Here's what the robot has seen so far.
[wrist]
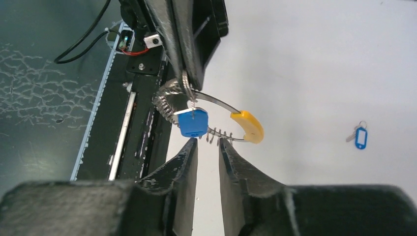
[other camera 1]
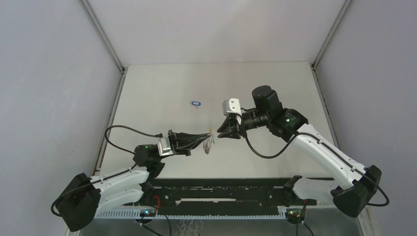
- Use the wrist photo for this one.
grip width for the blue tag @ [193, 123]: 2.3 centimeters
